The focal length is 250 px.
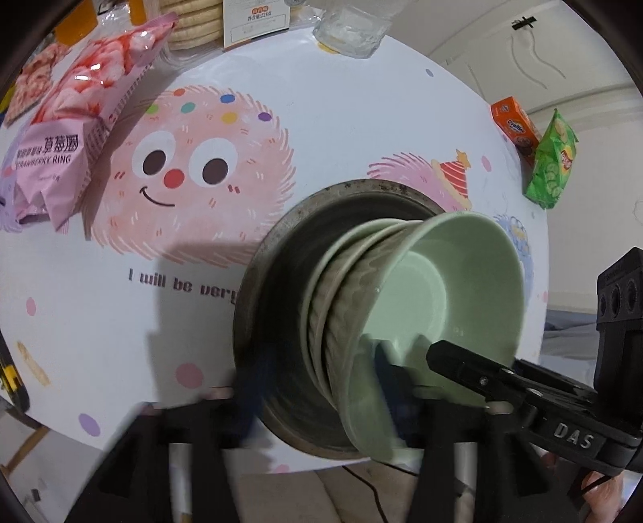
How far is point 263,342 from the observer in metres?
0.120

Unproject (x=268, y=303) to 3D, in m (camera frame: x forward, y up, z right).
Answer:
(0.121, -0.010, -0.027)

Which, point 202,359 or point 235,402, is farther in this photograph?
point 202,359

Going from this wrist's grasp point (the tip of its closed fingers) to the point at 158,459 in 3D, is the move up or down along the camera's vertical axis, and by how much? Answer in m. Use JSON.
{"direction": "down", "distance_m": 0.017}

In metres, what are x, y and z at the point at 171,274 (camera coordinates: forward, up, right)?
(0.148, 0.005, -0.104)

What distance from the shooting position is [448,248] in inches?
4.94

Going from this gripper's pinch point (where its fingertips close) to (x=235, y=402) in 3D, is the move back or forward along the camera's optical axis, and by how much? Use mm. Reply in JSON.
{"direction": "back", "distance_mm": 56}

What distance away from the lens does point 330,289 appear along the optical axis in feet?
0.331

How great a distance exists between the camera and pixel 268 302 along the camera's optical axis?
0.121 meters

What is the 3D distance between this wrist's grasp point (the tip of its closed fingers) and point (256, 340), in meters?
0.036

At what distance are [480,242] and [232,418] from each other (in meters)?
0.135

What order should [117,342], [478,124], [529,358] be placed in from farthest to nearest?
[529,358] > [478,124] > [117,342]

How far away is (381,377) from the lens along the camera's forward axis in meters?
0.091

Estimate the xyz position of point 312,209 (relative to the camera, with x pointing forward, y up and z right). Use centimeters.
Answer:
(12.5, 3.8, -0.5)

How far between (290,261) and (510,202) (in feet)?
1.215

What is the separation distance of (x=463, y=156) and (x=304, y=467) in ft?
1.290

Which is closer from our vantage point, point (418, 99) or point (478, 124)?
point (418, 99)

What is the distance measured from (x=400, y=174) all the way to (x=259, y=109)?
0.464ft

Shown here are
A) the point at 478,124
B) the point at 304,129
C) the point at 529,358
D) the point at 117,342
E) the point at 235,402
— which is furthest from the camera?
the point at 529,358

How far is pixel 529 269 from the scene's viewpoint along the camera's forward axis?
1.036 feet

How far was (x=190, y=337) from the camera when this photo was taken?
0.154 metres

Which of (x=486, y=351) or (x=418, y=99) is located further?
(x=418, y=99)

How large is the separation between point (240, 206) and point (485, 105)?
1.507ft

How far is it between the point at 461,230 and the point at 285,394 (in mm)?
127

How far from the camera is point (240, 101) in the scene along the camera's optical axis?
0.518 ft

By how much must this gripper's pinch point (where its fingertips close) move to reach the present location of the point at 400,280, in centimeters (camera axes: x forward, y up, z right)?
(0.4, 3.6, 4.4)

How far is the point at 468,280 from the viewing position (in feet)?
0.446
